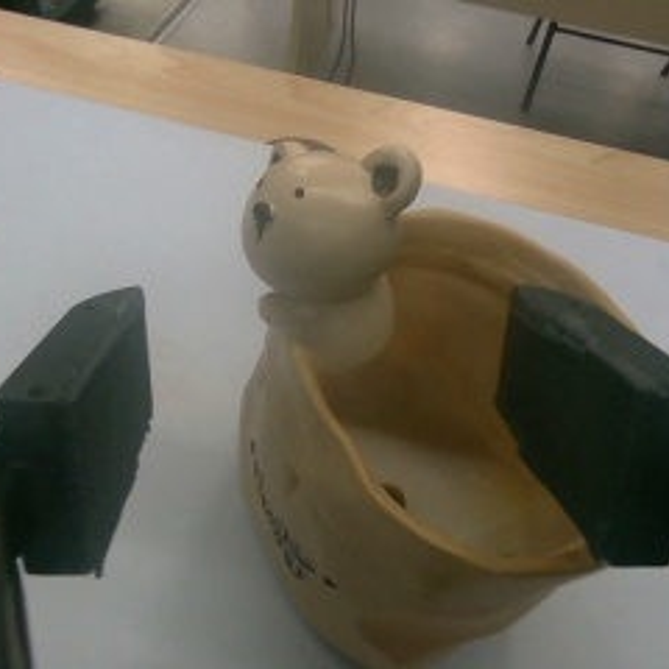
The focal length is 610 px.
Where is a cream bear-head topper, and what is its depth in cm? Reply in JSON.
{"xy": [327, 202], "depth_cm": 9.2}
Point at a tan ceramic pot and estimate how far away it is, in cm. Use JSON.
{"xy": [422, 539], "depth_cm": 8.8}
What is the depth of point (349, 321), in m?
0.10
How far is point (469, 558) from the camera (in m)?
0.09
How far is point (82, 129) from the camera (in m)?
0.27
